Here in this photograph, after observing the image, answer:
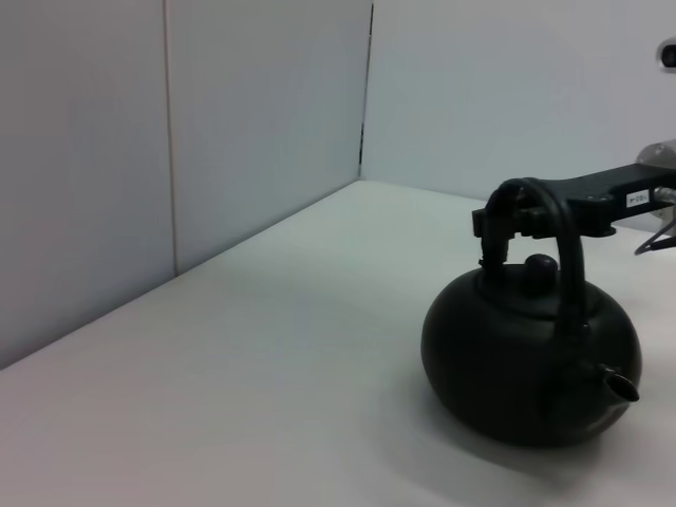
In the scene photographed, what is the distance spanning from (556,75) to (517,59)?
0.165 ft

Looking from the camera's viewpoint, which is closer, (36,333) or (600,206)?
(600,206)

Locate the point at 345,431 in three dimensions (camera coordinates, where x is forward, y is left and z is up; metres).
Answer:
(0.406, -0.010, -0.111)

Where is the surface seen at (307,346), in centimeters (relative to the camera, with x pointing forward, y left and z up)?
(49.7, 1.8, -7.0)

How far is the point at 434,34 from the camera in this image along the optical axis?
0.819 m

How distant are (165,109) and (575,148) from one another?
0.511 metres

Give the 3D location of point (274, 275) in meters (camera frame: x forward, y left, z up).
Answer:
(0.615, 0.054, -0.018)

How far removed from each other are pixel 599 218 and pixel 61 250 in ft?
1.223

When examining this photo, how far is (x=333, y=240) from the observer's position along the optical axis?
70.9cm

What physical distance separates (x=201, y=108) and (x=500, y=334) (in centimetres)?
34.6

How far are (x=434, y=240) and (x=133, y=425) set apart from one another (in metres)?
0.422

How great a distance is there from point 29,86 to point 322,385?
0.277 m

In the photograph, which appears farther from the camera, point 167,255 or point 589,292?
point 167,255

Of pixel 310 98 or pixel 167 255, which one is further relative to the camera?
pixel 310 98

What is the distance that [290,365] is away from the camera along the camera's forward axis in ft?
1.544

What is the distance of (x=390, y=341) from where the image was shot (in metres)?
0.511

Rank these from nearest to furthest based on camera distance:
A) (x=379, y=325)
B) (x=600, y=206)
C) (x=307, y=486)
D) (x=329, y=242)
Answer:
(x=307, y=486) < (x=600, y=206) < (x=379, y=325) < (x=329, y=242)

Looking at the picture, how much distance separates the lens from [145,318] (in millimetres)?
523

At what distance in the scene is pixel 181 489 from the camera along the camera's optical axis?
1.158ft

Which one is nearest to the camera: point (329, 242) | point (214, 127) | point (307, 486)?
point (307, 486)

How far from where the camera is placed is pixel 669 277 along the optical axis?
2.170 feet

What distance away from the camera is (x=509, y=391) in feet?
1.195

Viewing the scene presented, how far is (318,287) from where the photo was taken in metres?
0.593
